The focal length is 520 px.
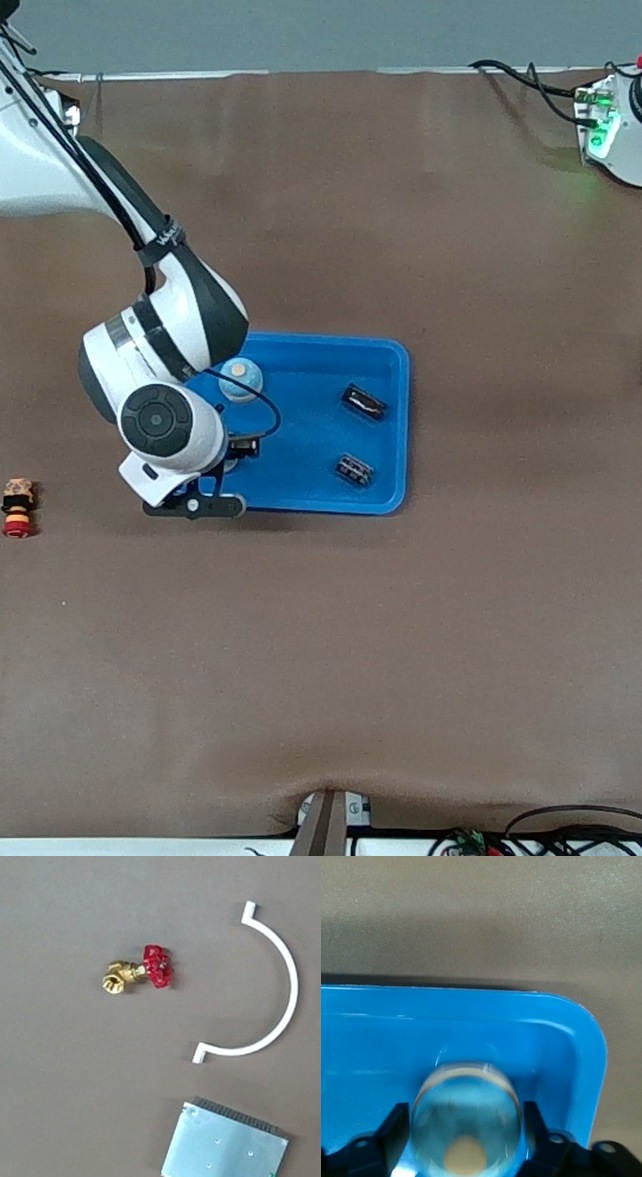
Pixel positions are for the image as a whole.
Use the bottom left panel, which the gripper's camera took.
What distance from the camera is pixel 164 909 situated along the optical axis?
63.7cm

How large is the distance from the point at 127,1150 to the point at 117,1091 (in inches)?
3.10

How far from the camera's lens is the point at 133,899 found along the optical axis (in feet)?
2.119

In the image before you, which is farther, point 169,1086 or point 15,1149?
point 15,1149

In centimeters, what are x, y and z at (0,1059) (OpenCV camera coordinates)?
(-20.0, 5.6, 71.4)

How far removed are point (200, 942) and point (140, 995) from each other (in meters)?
0.098

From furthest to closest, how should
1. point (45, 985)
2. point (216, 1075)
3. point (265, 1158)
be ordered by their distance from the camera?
point (45, 985), point (216, 1075), point (265, 1158)

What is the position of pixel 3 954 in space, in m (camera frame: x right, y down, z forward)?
(-0.189, -0.075, 0.697)

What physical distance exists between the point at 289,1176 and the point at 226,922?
0.323 metres

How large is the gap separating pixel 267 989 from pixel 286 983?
24 mm

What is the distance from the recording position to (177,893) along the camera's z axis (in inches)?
24.82

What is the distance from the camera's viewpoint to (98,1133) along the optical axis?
691 mm

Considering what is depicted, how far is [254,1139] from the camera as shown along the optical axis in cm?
60.0

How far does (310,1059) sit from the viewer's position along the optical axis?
0.608 meters

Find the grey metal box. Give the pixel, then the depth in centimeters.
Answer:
(225, 1156), 61.2 centimeters

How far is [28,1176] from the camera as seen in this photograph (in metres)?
0.724

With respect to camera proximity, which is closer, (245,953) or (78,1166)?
(245,953)

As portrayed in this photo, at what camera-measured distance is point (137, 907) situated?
646 millimetres
